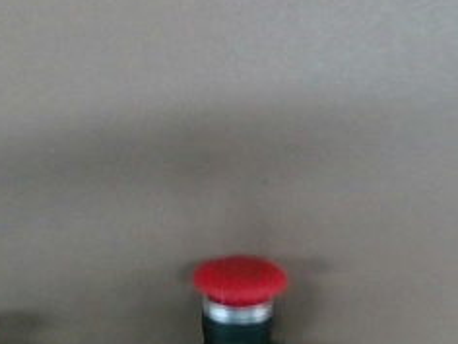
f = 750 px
**Determine the length of the red cap at 233,280. Report lengths in centimeters. No need to be exact. Tell me briefly.**
It measures roughly 4 cm.

**If I'm looking through this camera, how far away is the red cap at 233,280 (centimeters)? No need to be exact. Tell me briefly.**
31 cm, roughly.

